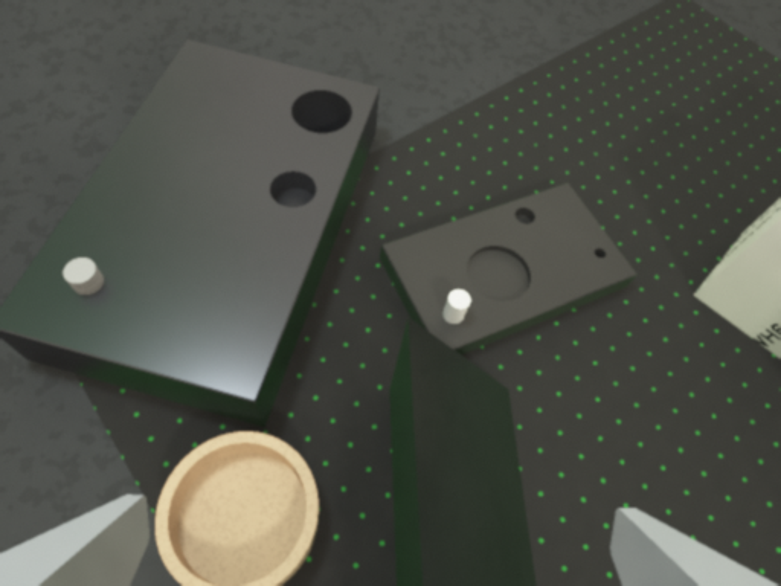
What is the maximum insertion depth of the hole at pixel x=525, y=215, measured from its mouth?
Approximately 0.005 metres
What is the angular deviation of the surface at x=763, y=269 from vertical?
Approximately 0 degrees
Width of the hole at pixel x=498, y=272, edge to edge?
Approximately 0.028 metres
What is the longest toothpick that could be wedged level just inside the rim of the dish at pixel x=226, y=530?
Approximately 0.043 metres
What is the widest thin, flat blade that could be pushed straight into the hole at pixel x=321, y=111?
Approximately 0.027 metres
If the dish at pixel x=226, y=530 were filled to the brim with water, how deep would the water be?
Approximately 0.013 metres
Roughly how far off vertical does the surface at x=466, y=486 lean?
Approximately 37 degrees
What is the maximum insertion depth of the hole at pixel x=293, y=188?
Approximately 0.011 metres
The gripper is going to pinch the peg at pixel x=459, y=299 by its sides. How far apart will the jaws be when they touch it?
Approximately 0.008 metres
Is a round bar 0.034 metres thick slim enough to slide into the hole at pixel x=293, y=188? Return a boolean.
False
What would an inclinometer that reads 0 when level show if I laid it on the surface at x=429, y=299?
Approximately 0 degrees
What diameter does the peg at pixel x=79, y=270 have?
Approximately 0.010 metres
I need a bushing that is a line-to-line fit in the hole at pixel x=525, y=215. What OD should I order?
Approximately 0.009 metres
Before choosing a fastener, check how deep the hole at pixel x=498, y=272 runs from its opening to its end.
Approximately 0.004 metres
